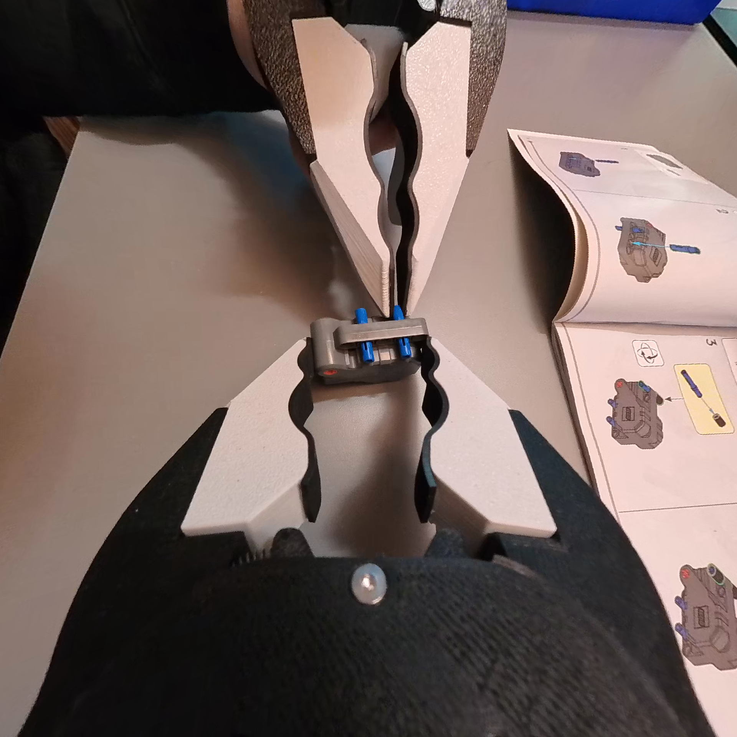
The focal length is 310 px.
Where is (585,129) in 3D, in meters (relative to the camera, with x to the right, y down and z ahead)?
(0.179, -0.198, 0.255)

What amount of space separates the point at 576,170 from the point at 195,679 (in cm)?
29.2

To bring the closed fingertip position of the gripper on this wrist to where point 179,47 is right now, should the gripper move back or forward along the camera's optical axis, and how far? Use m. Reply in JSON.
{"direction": "forward", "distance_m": 0.025}

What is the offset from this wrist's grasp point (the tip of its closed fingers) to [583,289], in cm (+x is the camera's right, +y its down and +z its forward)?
(11.1, -2.6, 0.7)

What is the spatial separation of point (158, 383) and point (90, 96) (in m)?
0.203

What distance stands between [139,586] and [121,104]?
28.9cm

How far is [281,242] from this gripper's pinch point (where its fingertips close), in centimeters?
8.9

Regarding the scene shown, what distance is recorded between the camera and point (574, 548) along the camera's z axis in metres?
0.058

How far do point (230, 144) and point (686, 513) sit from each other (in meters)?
0.342

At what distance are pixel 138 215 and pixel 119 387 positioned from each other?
0.354 feet

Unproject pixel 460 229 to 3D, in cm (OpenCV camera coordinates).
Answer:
(6.1, -9.2, 20.5)

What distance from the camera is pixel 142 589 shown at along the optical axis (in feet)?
0.172

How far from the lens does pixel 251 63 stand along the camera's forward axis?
144mm

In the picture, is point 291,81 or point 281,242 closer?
point 291,81

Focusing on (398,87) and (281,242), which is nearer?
(398,87)

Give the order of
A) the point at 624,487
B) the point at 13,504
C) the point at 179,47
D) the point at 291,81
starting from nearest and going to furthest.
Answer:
the point at 291,81 < the point at 13,504 < the point at 624,487 < the point at 179,47

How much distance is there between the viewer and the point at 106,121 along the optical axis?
0.210 metres

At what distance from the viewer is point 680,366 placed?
0.179 m

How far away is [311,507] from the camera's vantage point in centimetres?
7.7

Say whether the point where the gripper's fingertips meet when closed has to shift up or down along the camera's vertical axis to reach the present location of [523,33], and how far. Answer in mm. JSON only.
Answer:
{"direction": "up", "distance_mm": 310}

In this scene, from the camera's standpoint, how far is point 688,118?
0.275 m

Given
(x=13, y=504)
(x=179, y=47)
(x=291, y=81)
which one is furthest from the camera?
(x=179, y=47)

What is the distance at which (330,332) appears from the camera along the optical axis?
134 mm

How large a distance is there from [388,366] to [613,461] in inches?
4.99

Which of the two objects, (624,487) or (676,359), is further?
(676,359)

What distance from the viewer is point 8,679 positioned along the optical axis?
4.33 inches

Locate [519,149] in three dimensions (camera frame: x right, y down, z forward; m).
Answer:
(0.111, -0.161, 0.227)
